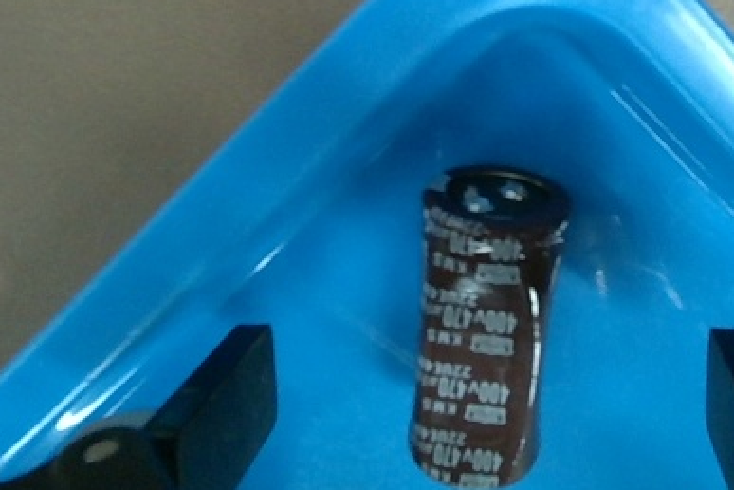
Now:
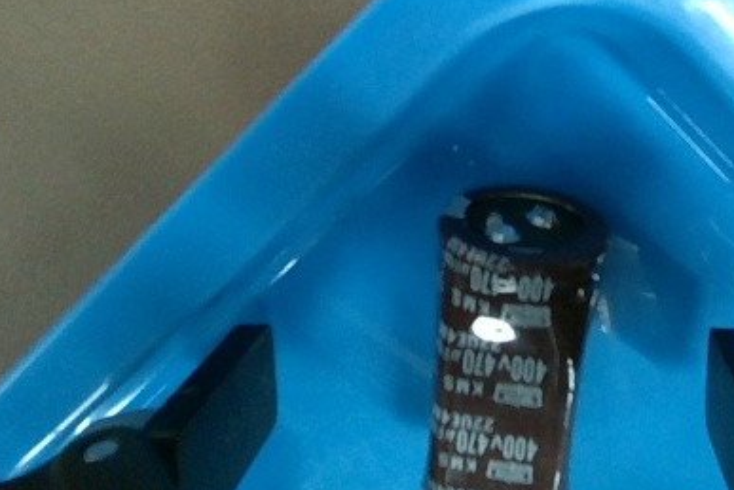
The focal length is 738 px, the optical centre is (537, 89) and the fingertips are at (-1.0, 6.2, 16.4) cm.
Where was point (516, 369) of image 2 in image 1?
[490, 321]
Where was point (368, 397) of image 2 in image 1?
[360, 358]
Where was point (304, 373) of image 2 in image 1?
[300, 334]
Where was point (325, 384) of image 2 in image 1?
[320, 345]
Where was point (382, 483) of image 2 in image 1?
[373, 437]
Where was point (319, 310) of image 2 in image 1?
[314, 277]
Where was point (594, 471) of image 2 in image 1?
[564, 421]
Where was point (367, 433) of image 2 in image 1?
[359, 392]
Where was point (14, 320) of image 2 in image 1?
[38, 289]
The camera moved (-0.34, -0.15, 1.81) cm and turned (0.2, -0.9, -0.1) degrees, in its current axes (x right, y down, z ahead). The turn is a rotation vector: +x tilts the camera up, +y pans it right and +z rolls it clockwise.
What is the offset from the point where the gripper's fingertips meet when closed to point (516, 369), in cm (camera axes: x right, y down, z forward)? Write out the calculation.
Match in image 1: (490, 321)
Lens distortion: small
With the camera's turn undone = (490, 321) rotated by (-0.2, 0.9, 0.1) degrees = (501, 324)
Parallax in y = 324 - 369 = -45 px
Pixels from centre = 324 - 89 = 235 px
Depth = (focal length * move down - pixels from centre * move ahead) / parallax = (738 * (-0.15) - 235 * 1.81) / (-45) = (-110.7 - 425.35) / (-45) = -536.05 / (-45) = 11.9 cm
Right of the camera = (x - centre x) * depth / focal length = (516 - 537) * 11.9 / 738 = -0.3 cm
Down from the camera = (y - centre y) * depth / focal length = (369 - 89) * 11.9 / 738 = 4.5 cm
From the fingertips = (right, down, depth) - fingertips = (-0.3, 4.5, 11.9) - (-1.0, 6.2, 16.4) = (0.7, -1.7, -4.5) cm
If I closed now, would that point be between the fingertips? no
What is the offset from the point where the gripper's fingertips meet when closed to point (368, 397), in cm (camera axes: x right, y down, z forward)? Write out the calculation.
Match in image 1: (360, 358)
Lens distortion: small
With the camera's turn undone = (360, 358) rotated by (-0.2, 0.9, 0.1) degrees = (372, 360)
Parallax in y = 360 - 397 = -37 px
Pixels from centre = 360 - 89 = 271 px
Depth = (focal length * move down - pixels from centre * move ahead) / parallax = (738 * (-0.15) - 271 * 1.81) / (-37) = (-110.7 - 490.51) / (-37) = -601.21 / (-37) = 16.2 cm
Right of the camera = (x - centre x) * depth / focal length = (368 - 537) * 16.2 / 738 = -3.7 cm
Down from the camera = (y - centre y) * depth / focal length = (397 - 89) * 16.2 / 738 = 6.8 cm
From the fingertips = (right, down, depth) - fingertips = (-3.7, 6.8, 16.2) - (-1.0, 6.2, 16.4) = (-2.7, 0.6, -0.2) cm
If I closed now, would that point be between the fingertips? maybe
